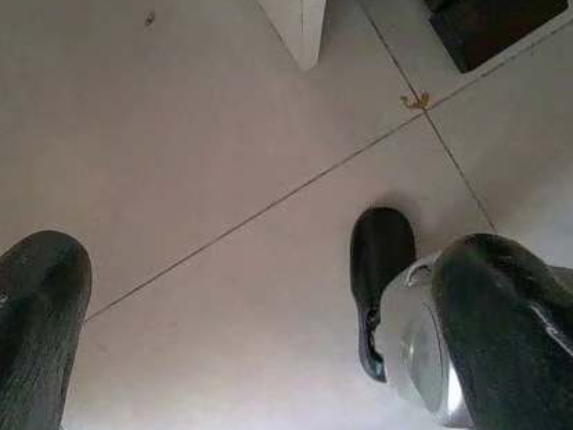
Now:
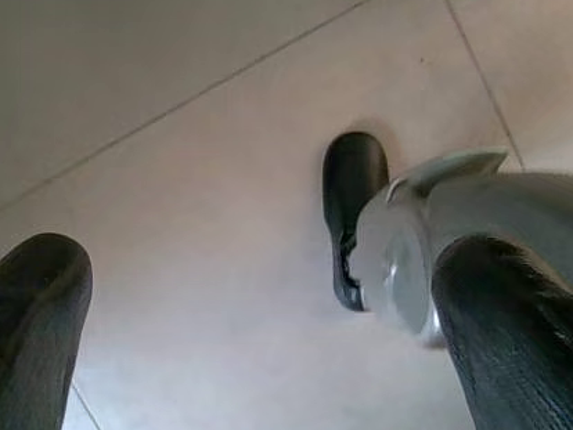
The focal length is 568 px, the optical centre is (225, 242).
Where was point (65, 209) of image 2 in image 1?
[100, 347]
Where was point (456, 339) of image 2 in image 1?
on the gripper
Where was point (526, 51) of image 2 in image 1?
[524, 184]
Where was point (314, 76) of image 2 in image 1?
[323, 218]
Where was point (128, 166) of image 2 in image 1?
[155, 307]
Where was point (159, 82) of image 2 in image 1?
[179, 230]
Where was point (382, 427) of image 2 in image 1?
out of view
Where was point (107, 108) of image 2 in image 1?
[133, 256]
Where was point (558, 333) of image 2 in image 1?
on the gripper
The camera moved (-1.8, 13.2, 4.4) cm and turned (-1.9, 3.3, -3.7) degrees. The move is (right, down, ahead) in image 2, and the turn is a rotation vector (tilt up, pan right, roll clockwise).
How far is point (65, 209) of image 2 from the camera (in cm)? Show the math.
In image 1: (100, 347)
Lens distortion: small
Corrected for the turn = (100, 347) rotated by (1.9, -3.3, 3.7) degrees = (60, 320)
Shift in y = 320 - 209 = 111 px
Pixels from centre = 320 - 242 = 78 px
Depth = (focal length * move down - pixels from centre * move ahead) / shift = (568 * 13.2 - 78 * 4.4) / 111 = (7497.6 - 343.2) / 111 = 7154.4 / 111 = 64.5 cm
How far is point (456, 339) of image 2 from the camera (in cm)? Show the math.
In image 1: it moves with the camera, so can't triangulate
Depth ≈ 9.4 cm
